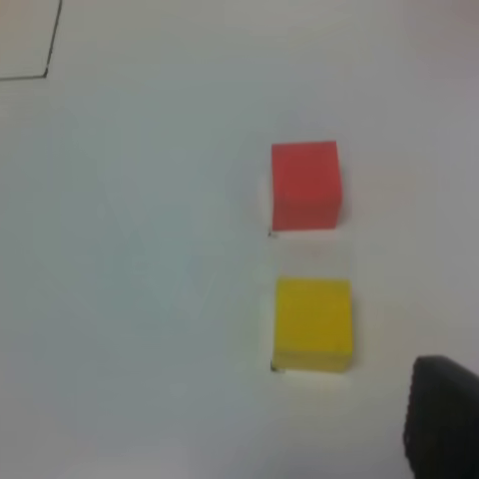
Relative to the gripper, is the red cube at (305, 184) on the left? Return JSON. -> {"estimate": false}
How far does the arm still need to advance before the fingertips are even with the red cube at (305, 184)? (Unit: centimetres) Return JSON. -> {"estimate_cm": 24.8}
